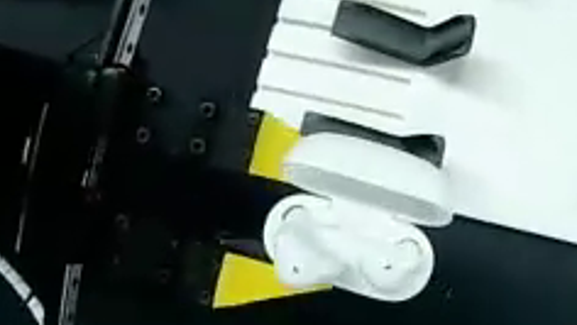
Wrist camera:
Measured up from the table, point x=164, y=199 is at 0.113 m.
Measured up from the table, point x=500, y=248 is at 0.000 m.
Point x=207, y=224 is 0.111 m above the table.
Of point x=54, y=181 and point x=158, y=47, point x=158, y=47 is lower.
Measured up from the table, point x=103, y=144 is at 0.119 m.
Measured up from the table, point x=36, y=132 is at 0.124 m.
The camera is 0.271 m above the table.
